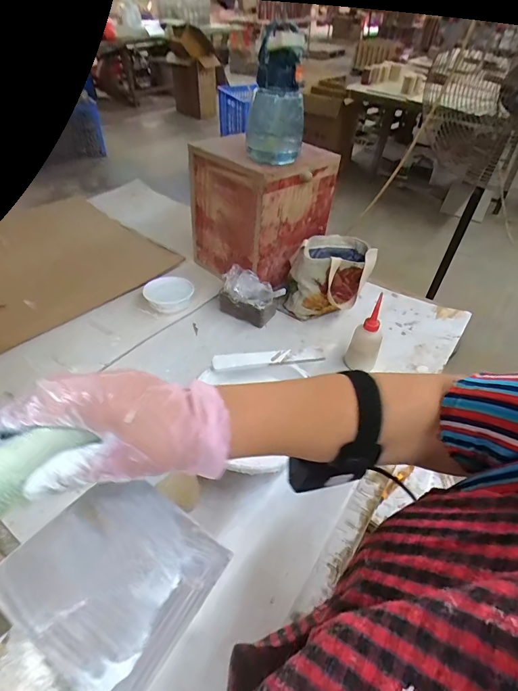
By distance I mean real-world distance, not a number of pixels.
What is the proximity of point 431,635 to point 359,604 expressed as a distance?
6.4 centimetres

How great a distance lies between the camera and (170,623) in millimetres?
228

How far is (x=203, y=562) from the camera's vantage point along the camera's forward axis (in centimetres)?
26.0

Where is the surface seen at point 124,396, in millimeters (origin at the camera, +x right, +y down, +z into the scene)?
(-83, 31, 232)

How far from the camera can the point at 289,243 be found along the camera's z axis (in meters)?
0.898

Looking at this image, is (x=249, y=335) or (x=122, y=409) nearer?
(x=122, y=409)

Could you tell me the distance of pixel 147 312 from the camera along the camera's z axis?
2.866 feet

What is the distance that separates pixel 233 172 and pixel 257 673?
0.790 metres

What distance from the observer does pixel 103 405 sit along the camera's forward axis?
221 mm

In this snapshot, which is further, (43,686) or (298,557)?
(298,557)

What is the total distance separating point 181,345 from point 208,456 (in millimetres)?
601

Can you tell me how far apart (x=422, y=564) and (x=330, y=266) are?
0.682 metres

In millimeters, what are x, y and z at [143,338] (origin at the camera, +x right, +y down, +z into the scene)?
(-256, -16, 835)

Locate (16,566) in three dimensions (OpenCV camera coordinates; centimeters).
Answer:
(-14.3, 13.0, 22.1)

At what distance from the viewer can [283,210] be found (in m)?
0.820

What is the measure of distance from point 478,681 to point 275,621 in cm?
42.6

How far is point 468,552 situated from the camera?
191 millimetres

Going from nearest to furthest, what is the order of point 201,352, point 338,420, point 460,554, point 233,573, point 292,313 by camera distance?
point 460,554
point 338,420
point 233,573
point 201,352
point 292,313

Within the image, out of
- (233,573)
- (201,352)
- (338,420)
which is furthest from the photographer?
(201,352)

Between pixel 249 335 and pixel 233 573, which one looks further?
pixel 249 335

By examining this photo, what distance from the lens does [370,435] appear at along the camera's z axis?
0.956ft

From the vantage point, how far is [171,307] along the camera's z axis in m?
0.849

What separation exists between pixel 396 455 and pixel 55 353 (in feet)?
2.458
